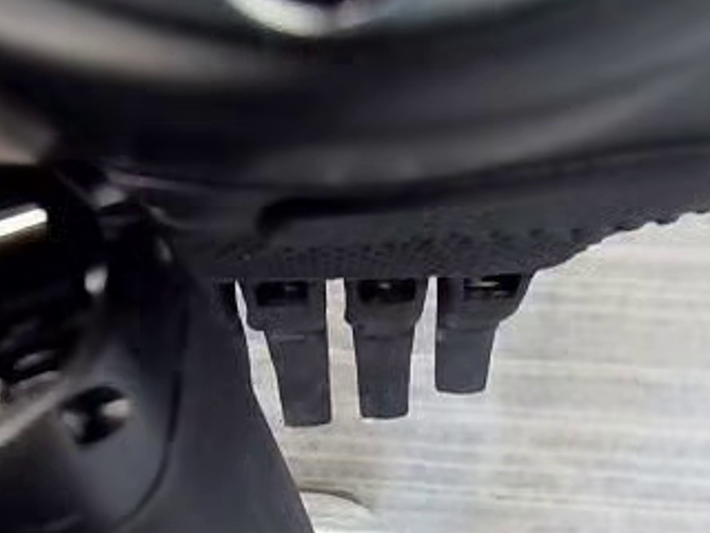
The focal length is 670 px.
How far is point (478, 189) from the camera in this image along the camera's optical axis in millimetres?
67

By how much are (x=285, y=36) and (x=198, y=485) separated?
0.141ft

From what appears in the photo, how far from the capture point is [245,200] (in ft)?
0.214

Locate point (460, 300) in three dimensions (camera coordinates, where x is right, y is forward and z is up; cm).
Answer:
(1.8, 11.4, -0.6)

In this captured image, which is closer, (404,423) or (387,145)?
(387,145)

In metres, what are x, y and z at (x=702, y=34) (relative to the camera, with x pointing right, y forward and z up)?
(0.027, 0.054, 0.018)

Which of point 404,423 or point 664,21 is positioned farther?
point 404,423

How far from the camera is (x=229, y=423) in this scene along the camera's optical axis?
2.82 inches

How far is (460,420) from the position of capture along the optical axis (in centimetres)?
63.3

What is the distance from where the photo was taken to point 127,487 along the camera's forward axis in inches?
2.32

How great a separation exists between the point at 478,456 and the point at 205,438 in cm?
59.7

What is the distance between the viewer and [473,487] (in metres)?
0.622

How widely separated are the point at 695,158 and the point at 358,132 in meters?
0.033

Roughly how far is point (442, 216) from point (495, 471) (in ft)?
1.970

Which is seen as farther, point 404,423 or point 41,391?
point 404,423

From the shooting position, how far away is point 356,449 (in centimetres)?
63.8

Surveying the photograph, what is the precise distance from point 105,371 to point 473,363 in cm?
9.9

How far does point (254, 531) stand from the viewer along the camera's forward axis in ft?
0.241

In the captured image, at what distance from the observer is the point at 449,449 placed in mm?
630

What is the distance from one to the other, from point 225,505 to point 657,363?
0.633 metres

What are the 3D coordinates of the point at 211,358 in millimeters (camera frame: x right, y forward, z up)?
(-15, 71, -10)
